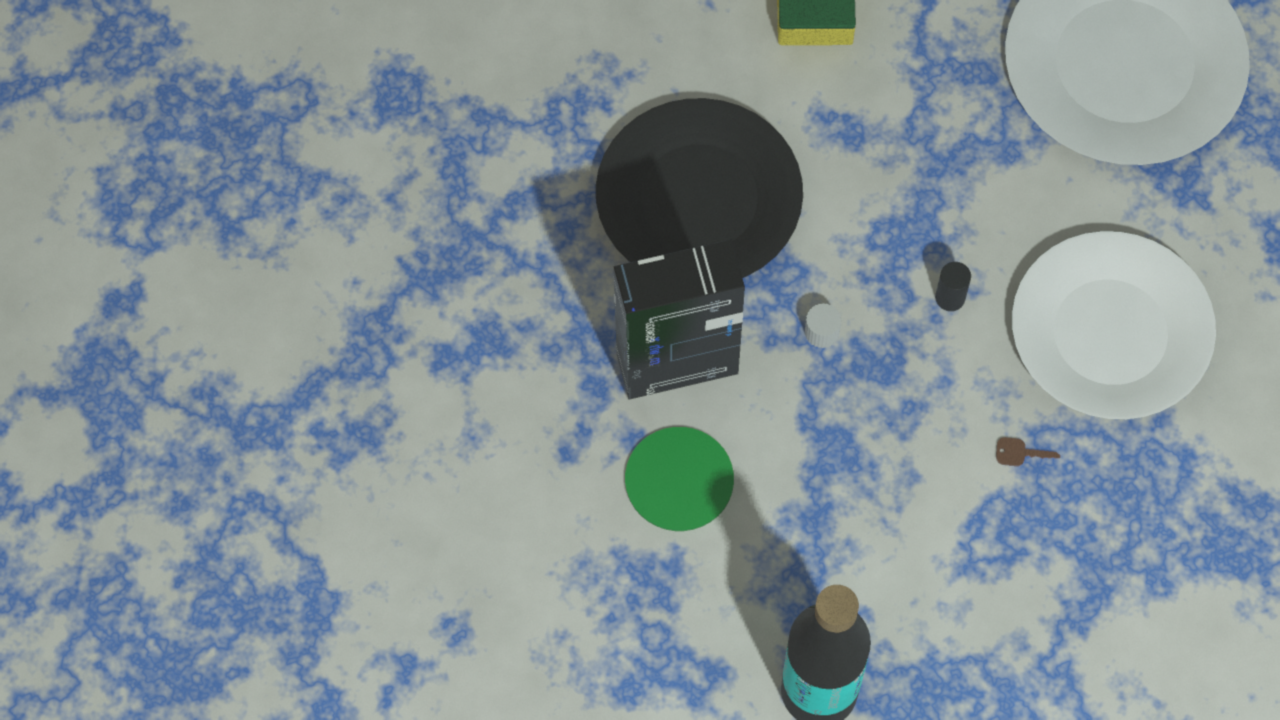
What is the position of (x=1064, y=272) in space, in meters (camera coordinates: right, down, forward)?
(0.348, -0.072, 2.256)

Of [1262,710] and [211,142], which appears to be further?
[211,142]

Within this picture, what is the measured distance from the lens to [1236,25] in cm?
233.6

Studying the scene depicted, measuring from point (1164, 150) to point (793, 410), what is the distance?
1.266ft

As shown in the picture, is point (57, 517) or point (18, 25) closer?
point (57, 517)

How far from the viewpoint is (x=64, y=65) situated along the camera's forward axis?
2.344 metres

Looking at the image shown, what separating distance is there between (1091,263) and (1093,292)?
0.024m

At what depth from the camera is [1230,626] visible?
2.156 metres

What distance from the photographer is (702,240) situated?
2276mm

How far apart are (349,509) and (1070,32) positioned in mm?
734

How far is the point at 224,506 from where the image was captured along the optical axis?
2197mm

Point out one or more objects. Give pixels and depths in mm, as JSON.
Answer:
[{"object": "cylinder", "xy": [953, 286], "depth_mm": 2214}, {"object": "cap", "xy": [822, 325], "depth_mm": 2224}]

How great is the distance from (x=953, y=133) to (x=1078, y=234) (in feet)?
0.447

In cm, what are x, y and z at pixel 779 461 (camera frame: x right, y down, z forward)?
(11.2, 8.1, 220.9)

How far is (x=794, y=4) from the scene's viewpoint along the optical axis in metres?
2.321

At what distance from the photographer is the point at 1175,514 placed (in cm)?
219.0

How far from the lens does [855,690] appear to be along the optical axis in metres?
2.062
